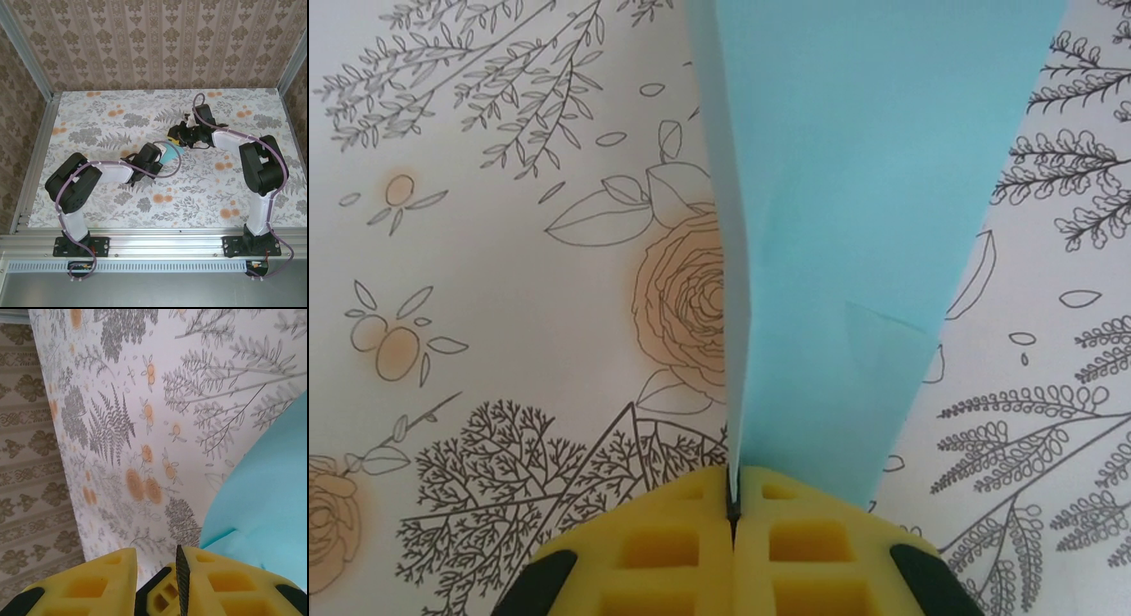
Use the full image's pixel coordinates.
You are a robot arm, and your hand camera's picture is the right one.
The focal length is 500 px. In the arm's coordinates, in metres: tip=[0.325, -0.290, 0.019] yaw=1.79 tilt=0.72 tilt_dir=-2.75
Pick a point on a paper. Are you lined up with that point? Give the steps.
Paper: pixel (849, 193)
Going straight down, the gripper lands at: (736, 489)
Gap right in the image ≈ 0.024 m
Gap up in the image ≈ 0.057 m
Image right, in the arm's axes = (cos(yaw), sin(yaw)) = (cos(1.79), sin(1.79)) = (-0.217, 0.976)
Image up, in the arm's axes = (-sin(yaw), cos(yaw)) = (-0.976, -0.217)
Move = gap right × image right + gap up × image up = 0.024 × (-0.217, 0.976) + 0.057 × (-0.976, -0.217) = (-0.061, 0.011) m
Goal = tip + move = (0.325, -0.290) + (-0.061, 0.011) = (0.264, -0.279) m
Distance to move = √((-0.061)² + 0.011²) = 0.062 m
Lined up (within 0.02 m)? 0.062 ≥ 0.02, so no
